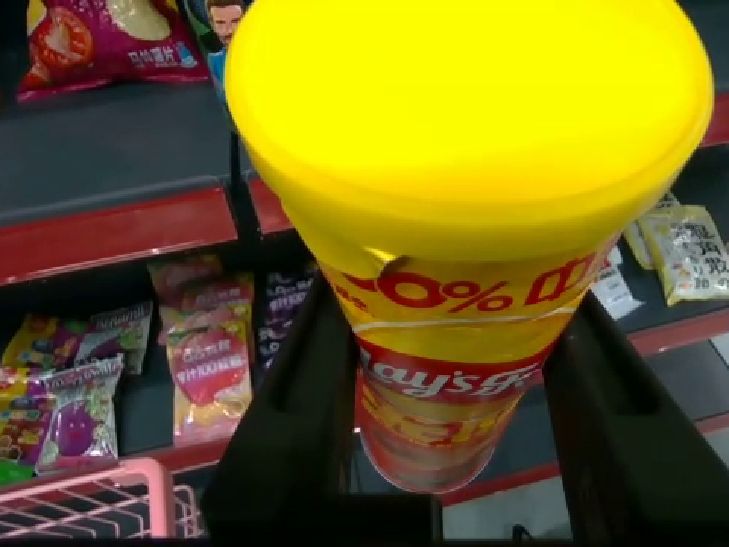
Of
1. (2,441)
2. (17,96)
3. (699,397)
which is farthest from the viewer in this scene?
(699,397)

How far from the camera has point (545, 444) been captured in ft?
3.28

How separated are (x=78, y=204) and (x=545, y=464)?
3.150 feet

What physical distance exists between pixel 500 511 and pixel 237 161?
0.94 meters

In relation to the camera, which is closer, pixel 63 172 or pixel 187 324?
pixel 63 172

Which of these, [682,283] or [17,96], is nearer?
[17,96]

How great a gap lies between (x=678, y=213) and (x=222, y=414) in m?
0.80

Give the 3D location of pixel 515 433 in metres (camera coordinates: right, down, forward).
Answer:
(0.325, 0.343, 1.017)

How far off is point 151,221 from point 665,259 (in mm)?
741

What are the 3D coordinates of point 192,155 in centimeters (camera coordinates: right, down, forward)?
(-12.9, -8.9, 38.6)

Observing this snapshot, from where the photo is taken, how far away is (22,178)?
39.3cm

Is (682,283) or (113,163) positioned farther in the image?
(682,283)

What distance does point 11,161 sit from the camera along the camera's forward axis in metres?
0.41

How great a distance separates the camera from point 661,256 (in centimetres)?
74.9

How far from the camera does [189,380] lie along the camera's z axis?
2.307 feet

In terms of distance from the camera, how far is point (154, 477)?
43.1 centimetres

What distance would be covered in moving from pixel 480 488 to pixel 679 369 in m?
0.54

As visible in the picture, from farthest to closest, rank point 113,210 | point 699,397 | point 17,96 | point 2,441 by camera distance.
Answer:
point 699,397, point 2,441, point 17,96, point 113,210

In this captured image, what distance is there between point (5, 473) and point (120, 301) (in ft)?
0.93

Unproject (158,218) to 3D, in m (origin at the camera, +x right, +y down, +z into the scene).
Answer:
(-0.146, -0.039, 0.368)

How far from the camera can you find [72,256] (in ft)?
1.23

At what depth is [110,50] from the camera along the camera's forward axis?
1.461 feet

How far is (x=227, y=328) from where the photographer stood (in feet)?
2.42
